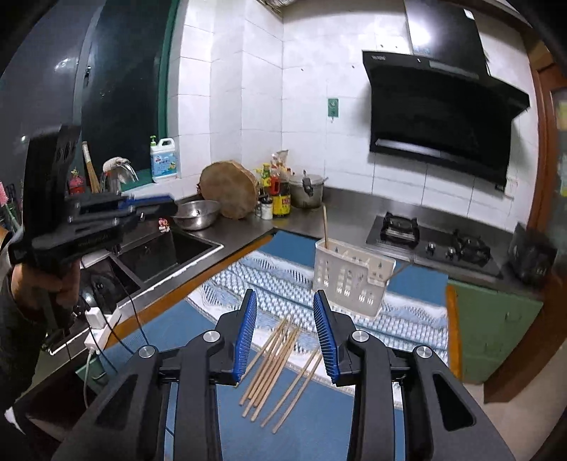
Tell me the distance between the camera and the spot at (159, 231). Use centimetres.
Approx. 97.2 cm.
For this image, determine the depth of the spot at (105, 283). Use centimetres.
Approx. 62.6 cm.
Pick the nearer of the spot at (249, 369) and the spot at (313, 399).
The spot at (313, 399).
